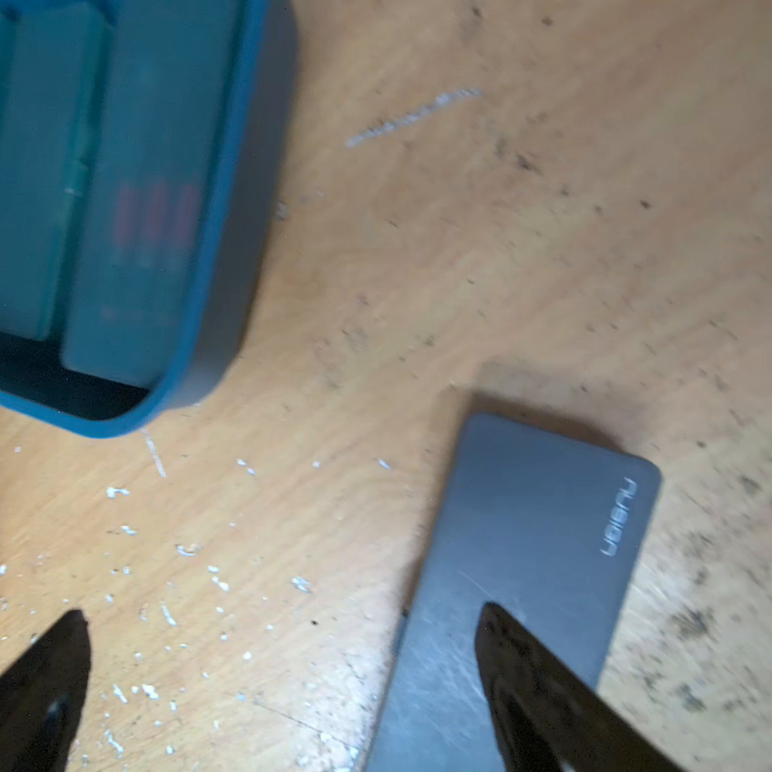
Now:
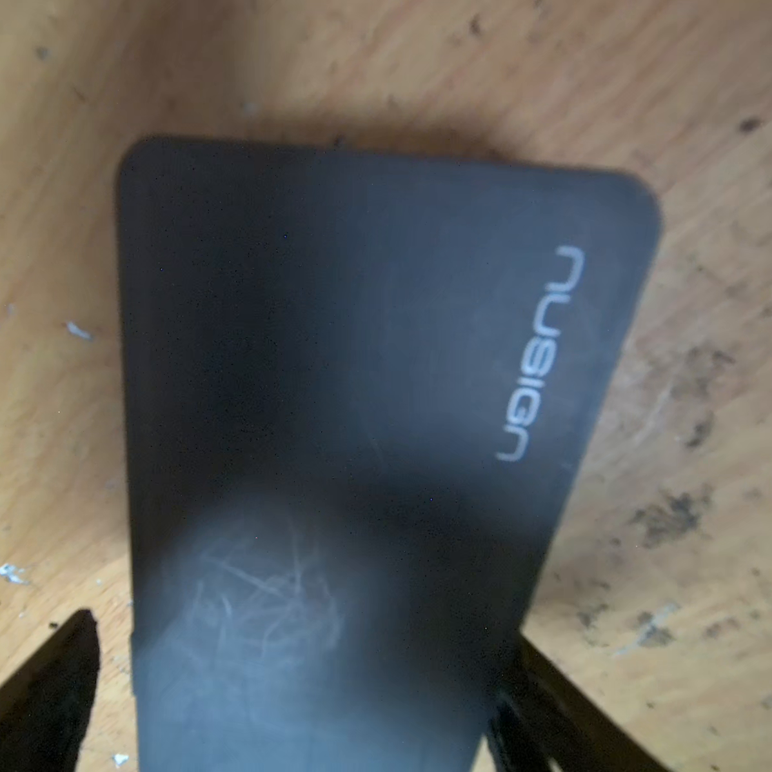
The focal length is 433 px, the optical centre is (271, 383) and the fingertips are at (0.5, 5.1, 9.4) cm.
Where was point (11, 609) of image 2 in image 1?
[291, 606]
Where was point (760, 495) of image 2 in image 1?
[740, 619]
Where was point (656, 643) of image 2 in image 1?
[695, 709]
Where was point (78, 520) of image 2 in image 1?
[352, 559]
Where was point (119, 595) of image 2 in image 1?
[363, 610]
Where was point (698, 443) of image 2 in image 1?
[701, 582]
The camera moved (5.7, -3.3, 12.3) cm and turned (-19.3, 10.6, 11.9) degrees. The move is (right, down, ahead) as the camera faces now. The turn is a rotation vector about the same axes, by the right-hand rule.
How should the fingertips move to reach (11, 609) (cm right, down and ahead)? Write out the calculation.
In image 1: (291, 606)
Lens distortion: small
Without the rotation = (291, 606) rotated by (19.3, -10.6, -11.9) degrees = (239, 444)
Shift in x = 239 - 11 = 228 px
Pixels from centre = 239 - 271 = -32 px
Depth = (focal length * move right - pixels from centre * move ahead) / shift = (433 * 5.7 - (-32) * 12.3) / 228 = (2468.1 - (-393.6)) / 228 = 2861.7 / 228 = 12.6 cm
Right of the camera: about -7.6 cm
Down from the camera: about 6.1 cm
From the fingertips = (right, down, depth) - fingertips = (-7.6, 6.1, 12.6) - (0.5, 5.1, 9.4) = (-8.1, 1.0, 3.2) cm
Is that point where the fingertips would close? no
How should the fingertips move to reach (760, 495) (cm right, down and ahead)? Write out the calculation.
In image 1: (740, 619)
Lens distortion: small
Without the rotation = (740, 619) rotated by (19.3, -10.6, -11.9) degrees = (585, 364)
Shift in x = 585 - 760 = -175 px
Pixels from centre = 585 - 271 = 314 px
Depth = (focal length * move right - pixels from centre * move ahead) / shift = (433 * 5.7 - 314 * 12.3) / (-175) = (2468.1 - 3862.2) / (-175) = -1394.1 / (-175) = 8.0 cm
Right of the camera: about 9.1 cm
Down from the camera: about 1.9 cm
From the fingertips = (right, down, depth) - fingertips = (9.1, 1.9, 8.0) - (0.5, 5.1, 9.4) = (8.6, -3.2, -1.4) cm
Is that point where the fingertips would close? no
